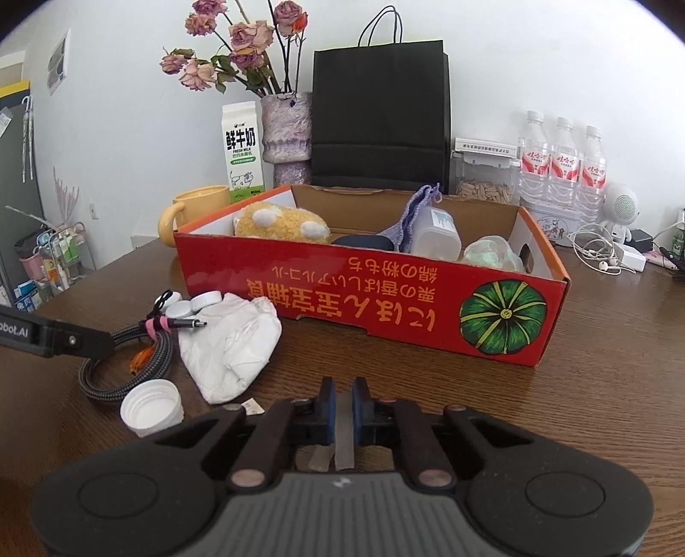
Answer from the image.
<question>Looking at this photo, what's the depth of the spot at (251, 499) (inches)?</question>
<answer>1.9 inches</answer>
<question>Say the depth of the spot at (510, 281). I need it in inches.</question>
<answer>6.9 inches</answer>
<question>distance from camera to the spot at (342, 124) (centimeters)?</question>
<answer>51.0 centimeters</answer>
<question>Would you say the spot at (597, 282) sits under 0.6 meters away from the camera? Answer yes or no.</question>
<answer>yes</answer>
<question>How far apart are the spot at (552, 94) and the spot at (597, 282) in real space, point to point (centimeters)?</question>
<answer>38.8 centimeters</answer>
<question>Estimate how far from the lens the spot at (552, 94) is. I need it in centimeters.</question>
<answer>40.1 centimeters</answer>
